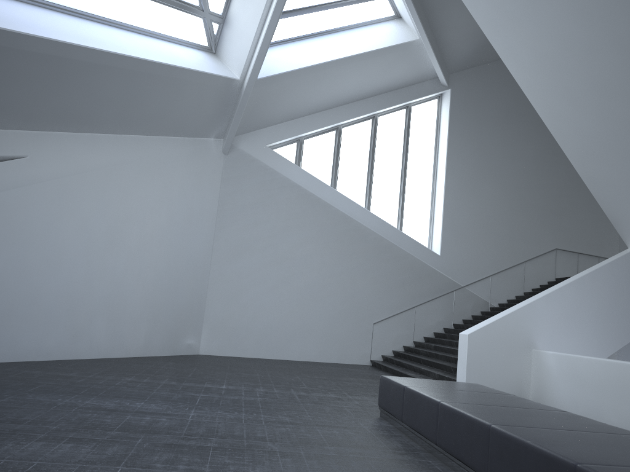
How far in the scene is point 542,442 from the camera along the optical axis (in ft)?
13.0

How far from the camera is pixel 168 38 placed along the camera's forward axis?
12.3 m

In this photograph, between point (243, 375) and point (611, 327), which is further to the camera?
point (611, 327)

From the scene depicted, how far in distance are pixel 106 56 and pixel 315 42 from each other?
691cm

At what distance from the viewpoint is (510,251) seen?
19.4m

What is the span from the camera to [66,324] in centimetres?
1063

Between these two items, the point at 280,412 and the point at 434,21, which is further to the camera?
the point at 434,21

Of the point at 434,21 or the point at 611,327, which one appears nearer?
the point at 611,327

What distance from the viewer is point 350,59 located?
50.6 ft

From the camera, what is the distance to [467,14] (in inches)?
653

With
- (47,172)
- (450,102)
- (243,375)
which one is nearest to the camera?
(47,172)

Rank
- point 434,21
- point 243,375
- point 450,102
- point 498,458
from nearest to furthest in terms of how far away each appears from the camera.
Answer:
point 498,458 < point 243,375 < point 434,21 < point 450,102

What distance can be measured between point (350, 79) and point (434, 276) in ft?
22.5

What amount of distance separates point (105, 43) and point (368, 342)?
1102cm

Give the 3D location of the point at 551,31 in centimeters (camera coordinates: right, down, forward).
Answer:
(411, -356, 948)

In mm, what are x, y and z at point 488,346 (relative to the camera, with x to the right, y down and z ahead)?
(3284, 2105, 10344)

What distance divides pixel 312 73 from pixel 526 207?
9771 millimetres

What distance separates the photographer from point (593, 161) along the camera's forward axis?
1175 cm

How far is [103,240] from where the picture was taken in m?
11.4

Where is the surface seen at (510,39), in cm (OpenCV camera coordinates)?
(383, -385, 1066)

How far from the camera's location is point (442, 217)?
18.3m

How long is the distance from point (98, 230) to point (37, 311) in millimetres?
2064

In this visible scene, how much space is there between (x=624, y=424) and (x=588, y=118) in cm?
572
